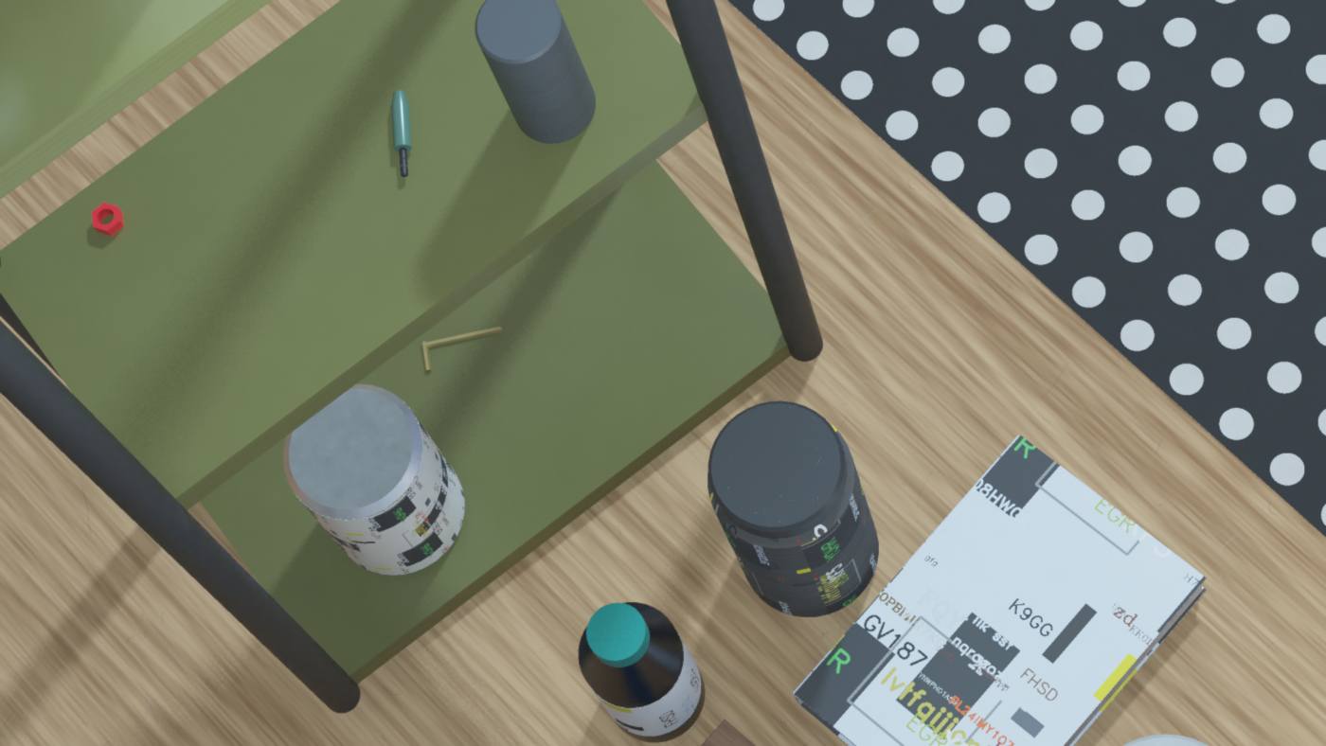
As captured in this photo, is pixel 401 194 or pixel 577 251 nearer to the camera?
pixel 401 194

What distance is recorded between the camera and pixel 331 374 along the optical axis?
4.735 feet

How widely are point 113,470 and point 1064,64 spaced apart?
1278 mm

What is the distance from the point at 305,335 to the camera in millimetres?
1452

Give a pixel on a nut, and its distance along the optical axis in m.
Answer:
(103, 212), 1.486 m

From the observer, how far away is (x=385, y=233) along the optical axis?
1.463 m

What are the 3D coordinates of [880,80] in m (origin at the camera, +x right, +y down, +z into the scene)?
(0.170, -0.228, 2.496)

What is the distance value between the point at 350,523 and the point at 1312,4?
1.109m

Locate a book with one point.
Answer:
(1006,619)

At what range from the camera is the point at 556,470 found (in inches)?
68.76

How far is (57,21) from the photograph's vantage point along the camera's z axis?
1.165 meters

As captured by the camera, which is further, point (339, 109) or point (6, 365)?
point (339, 109)

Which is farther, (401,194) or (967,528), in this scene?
(967,528)

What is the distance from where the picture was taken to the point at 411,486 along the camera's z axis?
1.645 metres

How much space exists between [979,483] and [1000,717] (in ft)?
0.420

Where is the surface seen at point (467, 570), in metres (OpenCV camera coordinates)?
(-0.106, 0.107, 1.735)

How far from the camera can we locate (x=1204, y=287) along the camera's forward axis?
2.395 meters

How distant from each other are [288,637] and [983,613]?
1.191ft

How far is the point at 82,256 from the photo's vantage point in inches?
58.43
